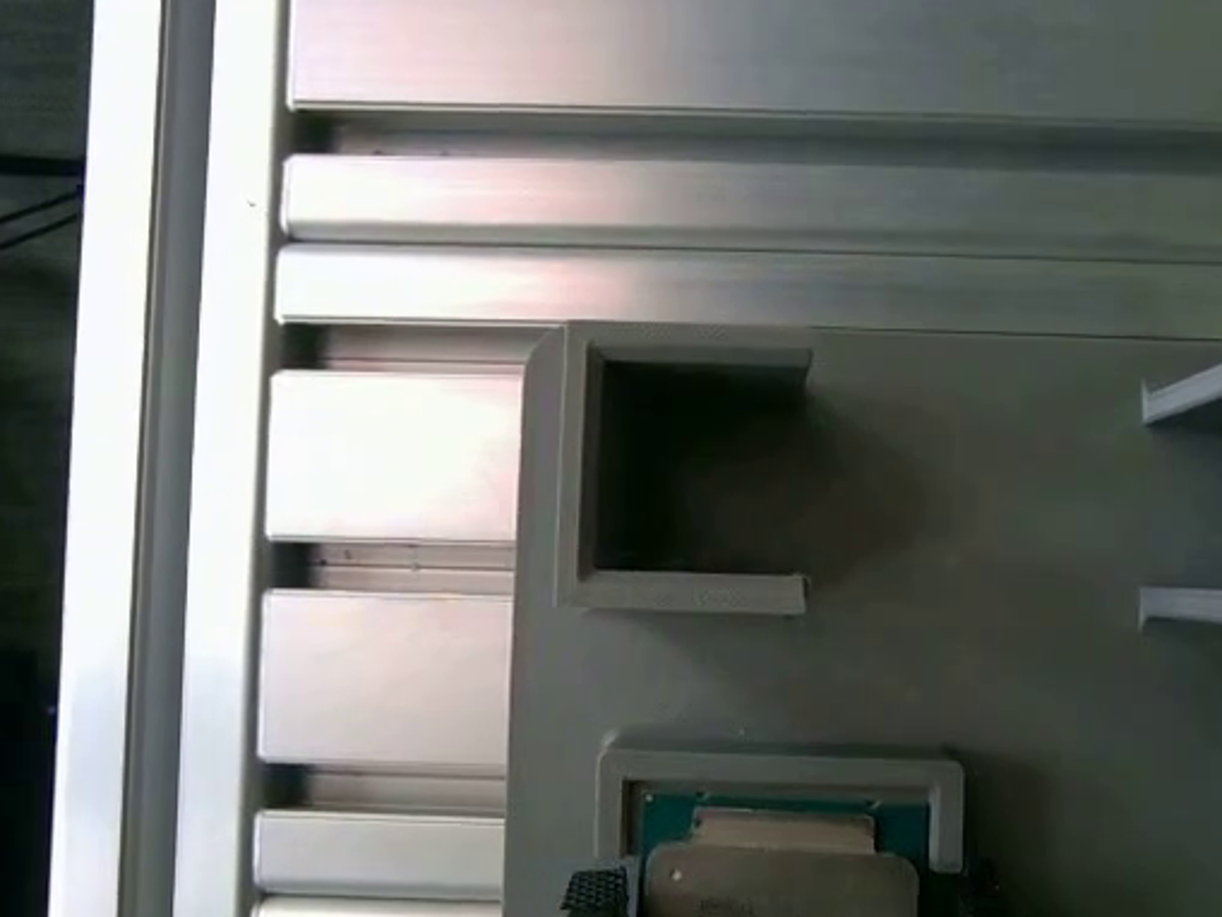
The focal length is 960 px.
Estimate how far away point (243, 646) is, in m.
0.173
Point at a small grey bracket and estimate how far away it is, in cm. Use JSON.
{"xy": [651, 397], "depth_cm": 15.3}
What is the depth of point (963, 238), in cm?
17.4
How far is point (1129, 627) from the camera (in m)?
0.164
